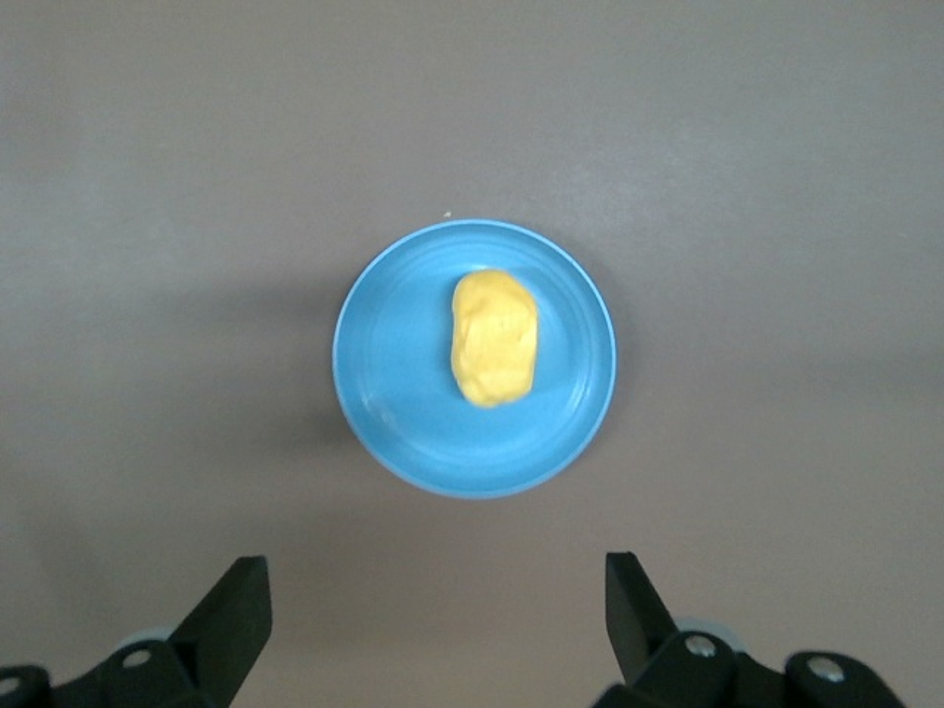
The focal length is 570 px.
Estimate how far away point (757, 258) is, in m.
0.396
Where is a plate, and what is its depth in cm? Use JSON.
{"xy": [453, 449], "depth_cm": 42.6}
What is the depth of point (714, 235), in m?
0.394
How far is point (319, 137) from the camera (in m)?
0.396
